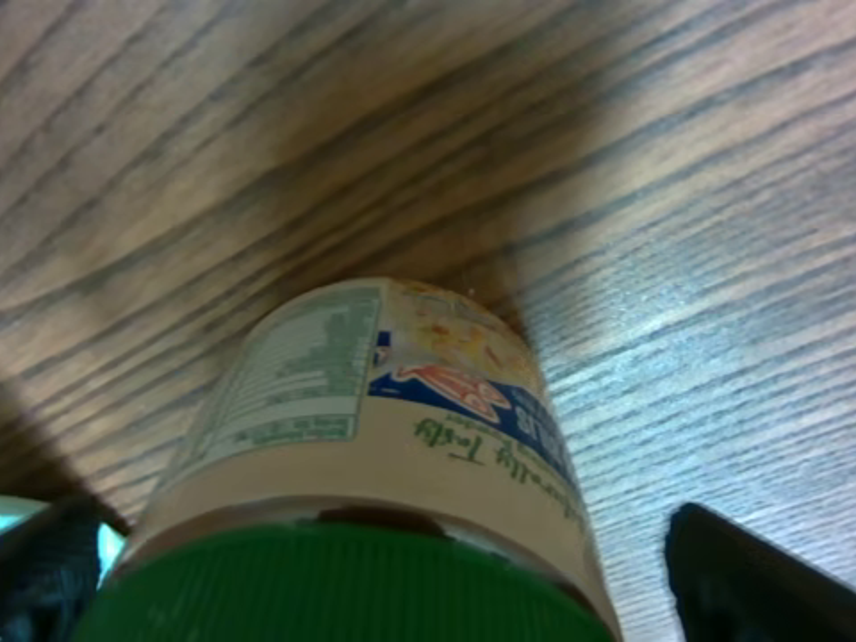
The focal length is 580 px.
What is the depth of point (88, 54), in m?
0.10
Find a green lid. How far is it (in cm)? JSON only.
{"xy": [314, 580], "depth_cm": 4.8}
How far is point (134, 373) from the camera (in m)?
0.12
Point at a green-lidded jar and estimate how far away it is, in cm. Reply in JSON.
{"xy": [364, 516], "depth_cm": 5.4}
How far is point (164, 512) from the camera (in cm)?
6.3
